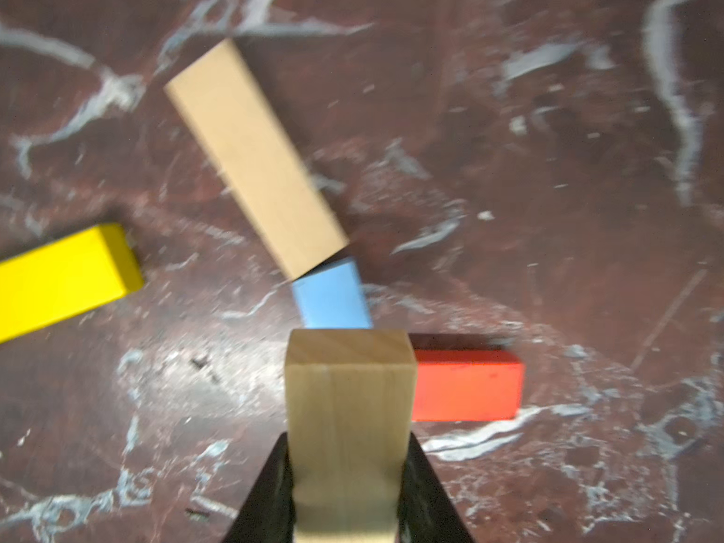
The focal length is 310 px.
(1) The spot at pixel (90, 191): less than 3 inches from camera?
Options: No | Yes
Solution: No
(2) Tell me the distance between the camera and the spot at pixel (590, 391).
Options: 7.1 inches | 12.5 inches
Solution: 7.1 inches
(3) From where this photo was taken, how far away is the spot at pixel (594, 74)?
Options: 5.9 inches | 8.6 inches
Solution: 5.9 inches
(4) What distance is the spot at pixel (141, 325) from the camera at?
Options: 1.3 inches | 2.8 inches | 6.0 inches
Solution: 6.0 inches
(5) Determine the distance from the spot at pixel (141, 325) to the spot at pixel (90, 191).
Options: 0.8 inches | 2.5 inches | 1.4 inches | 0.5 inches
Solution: 2.5 inches
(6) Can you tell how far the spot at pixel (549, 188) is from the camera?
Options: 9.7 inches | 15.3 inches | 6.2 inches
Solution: 6.2 inches
